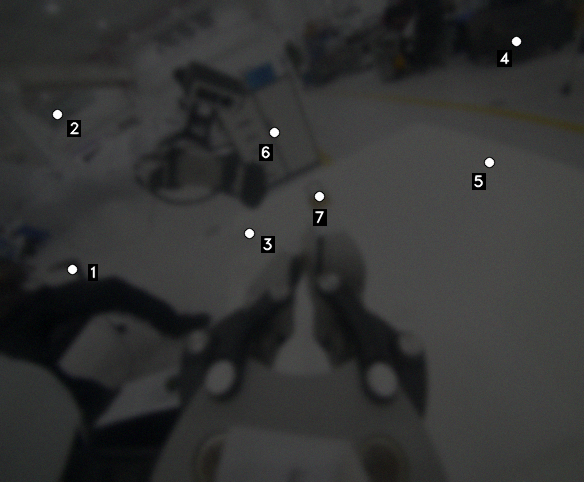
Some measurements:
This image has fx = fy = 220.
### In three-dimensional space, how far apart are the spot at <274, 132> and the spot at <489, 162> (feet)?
6.9 feet.

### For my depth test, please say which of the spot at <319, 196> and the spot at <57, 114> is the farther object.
The spot at <57, 114>.

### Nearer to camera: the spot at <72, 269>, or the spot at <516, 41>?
The spot at <72, 269>.

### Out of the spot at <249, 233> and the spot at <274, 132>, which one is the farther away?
The spot at <274, 132>.

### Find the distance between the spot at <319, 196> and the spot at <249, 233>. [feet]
0.6 feet.

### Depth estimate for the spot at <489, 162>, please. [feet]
1.2 feet.

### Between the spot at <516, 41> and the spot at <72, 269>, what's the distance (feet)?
16.4 feet.

